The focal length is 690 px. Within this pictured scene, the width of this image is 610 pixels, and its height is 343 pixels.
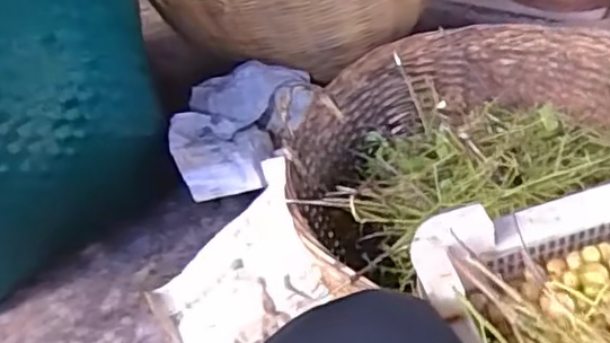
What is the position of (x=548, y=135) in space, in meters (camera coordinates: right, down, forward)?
(0.285, -0.041, 0.782)

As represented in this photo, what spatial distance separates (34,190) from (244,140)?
0.957 ft

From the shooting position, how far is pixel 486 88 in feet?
3.228

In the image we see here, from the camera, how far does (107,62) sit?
0.823m

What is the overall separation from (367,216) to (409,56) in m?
0.314

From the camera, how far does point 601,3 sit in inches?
48.08

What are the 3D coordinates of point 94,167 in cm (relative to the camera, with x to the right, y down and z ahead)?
(-26.4, -0.8, 89.7)

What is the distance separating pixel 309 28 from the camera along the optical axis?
39.53 inches

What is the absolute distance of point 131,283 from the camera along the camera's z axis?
3.163ft

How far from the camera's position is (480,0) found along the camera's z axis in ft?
4.338

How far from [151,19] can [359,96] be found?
62.2 cm

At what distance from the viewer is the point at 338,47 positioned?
3.489 ft

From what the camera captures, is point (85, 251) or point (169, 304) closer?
point (169, 304)

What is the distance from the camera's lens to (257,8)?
3.098ft

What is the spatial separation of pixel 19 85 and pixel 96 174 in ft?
0.681

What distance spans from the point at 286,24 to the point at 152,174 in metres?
0.300

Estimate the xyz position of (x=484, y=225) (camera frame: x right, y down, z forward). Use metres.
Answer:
(0.122, 0.036, 0.464)

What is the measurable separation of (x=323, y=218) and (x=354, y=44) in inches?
13.75

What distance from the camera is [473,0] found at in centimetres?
132.9
